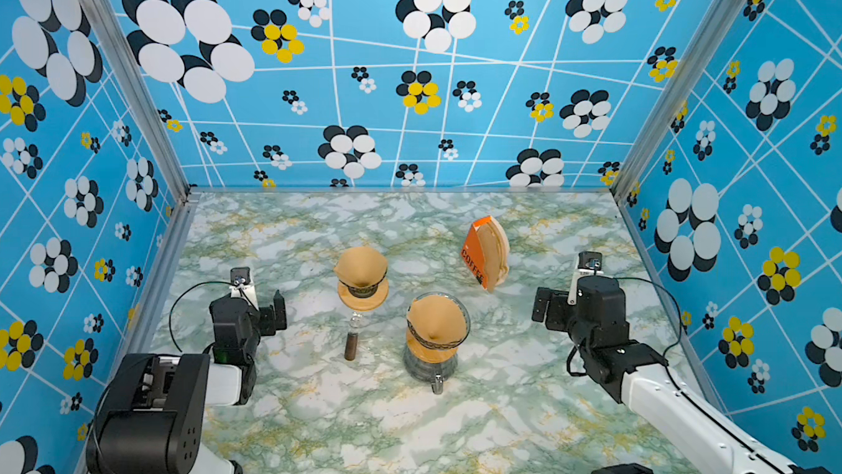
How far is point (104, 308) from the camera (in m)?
0.933
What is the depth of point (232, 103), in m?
1.073
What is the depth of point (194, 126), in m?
1.118
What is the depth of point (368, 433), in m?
0.840
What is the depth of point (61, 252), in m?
0.807
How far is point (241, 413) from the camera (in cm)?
86.6
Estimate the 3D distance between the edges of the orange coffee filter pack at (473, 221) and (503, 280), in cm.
14.6
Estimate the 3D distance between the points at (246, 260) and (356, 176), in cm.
36.9
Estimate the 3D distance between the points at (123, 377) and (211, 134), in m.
0.768
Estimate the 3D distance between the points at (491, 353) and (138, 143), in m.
0.923
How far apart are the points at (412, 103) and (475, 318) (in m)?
0.515
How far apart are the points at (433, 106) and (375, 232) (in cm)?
33.4
